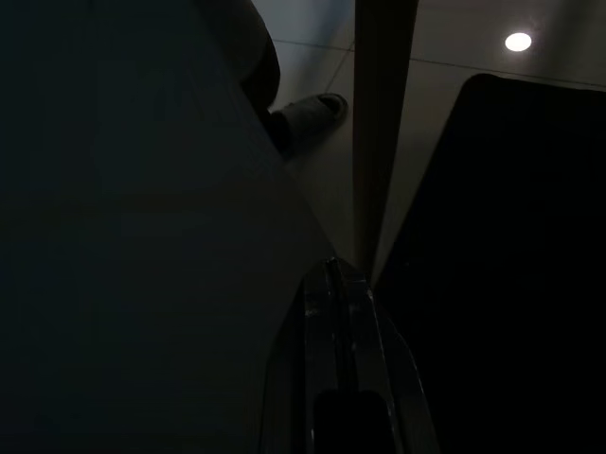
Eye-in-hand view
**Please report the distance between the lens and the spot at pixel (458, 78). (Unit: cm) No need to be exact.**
Along the camera's viewing axis, the spot at pixel (458, 78) is 80cm out.

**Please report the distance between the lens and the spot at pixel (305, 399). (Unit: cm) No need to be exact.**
Along the camera's viewing axis, the spot at pixel (305, 399) is 7cm out.

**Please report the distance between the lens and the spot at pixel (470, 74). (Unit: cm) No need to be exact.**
Along the camera's viewing axis, the spot at pixel (470, 74) is 79cm out.

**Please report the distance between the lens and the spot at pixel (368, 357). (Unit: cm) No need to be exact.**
Along the camera's viewing axis, the spot at pixel (368, 357) is 7cm out.

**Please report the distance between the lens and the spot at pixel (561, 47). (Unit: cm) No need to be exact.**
Along the camera's viewing axis, the spot at pixel (561, 47) is 78cm out.

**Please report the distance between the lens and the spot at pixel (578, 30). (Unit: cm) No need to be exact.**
Along the camera's viewing axis, the spot at pixel (578, 30) is 79cm out.

